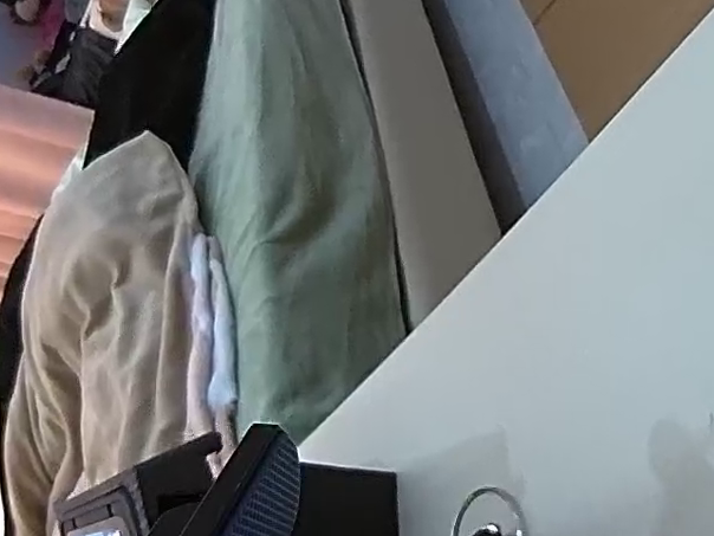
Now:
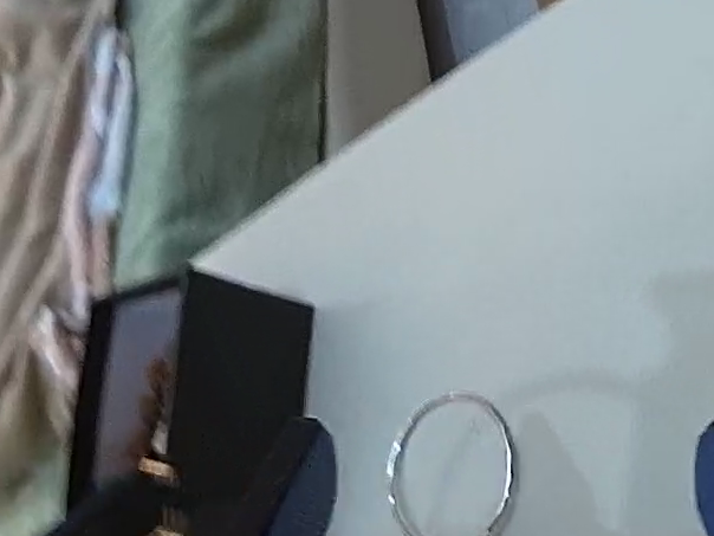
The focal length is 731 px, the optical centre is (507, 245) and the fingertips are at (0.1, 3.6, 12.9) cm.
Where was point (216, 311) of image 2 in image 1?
[320, 490]
